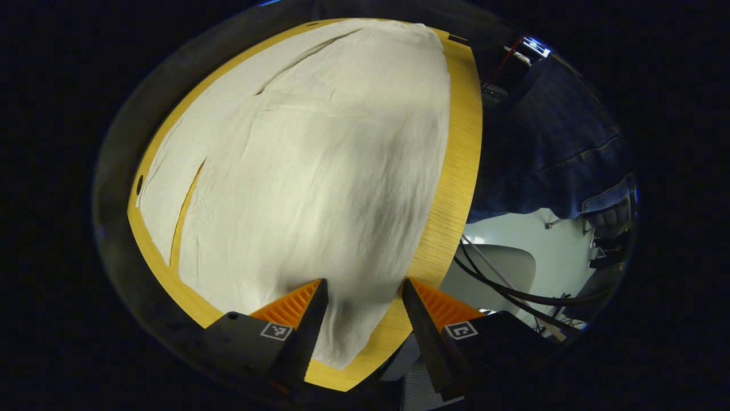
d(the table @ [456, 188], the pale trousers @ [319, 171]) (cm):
11.8
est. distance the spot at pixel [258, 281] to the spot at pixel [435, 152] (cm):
21.1
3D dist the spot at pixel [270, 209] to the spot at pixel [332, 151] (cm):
7.8
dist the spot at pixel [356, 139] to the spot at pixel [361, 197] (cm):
5.8
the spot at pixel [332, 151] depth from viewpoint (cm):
14.6
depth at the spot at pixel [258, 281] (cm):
13.9
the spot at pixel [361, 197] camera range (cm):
14.1
